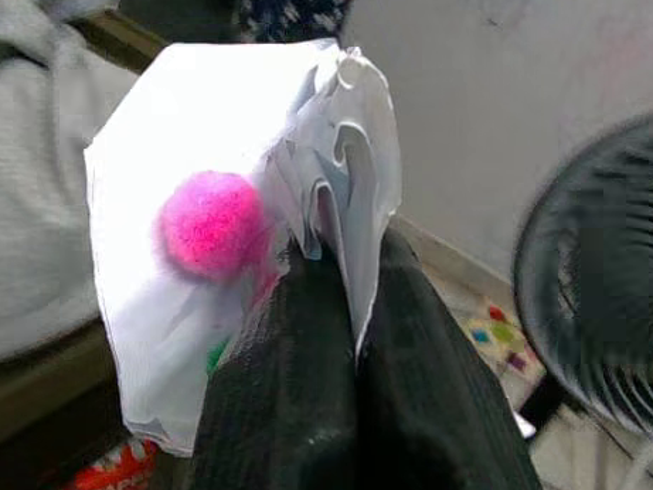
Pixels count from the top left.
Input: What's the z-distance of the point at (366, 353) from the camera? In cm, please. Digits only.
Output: 6.6
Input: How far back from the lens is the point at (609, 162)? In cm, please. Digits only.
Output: 42.3
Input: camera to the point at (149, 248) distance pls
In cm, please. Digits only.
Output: 11.1
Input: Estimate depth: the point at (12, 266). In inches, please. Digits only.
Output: 10.3
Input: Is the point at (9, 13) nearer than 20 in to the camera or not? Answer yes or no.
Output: Yes.
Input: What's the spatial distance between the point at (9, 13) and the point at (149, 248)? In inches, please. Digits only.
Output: 9.7
